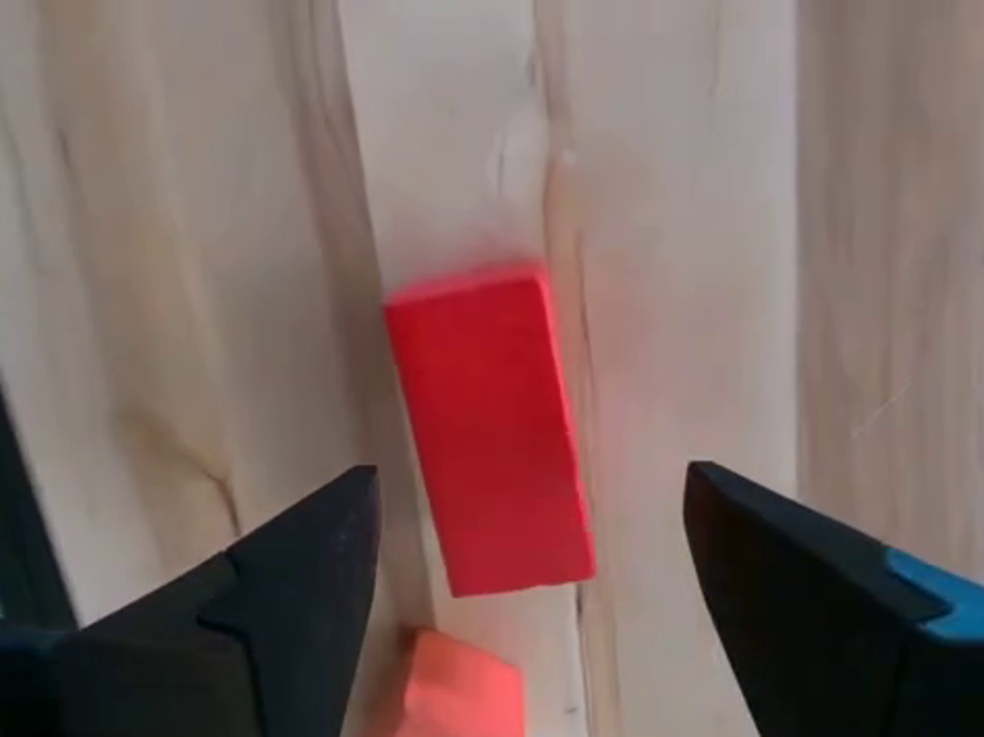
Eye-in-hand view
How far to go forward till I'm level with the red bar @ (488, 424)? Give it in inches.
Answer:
0.8 inches.
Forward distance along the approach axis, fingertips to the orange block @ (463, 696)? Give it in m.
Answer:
0.027 metres.
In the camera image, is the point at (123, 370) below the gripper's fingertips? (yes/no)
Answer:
No.
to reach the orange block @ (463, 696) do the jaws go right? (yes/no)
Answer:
No.
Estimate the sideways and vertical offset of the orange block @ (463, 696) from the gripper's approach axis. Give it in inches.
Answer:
0.5 inches to the left / 2.8 inches down.
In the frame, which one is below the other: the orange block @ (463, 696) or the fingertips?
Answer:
The orange block @ (463, 696).
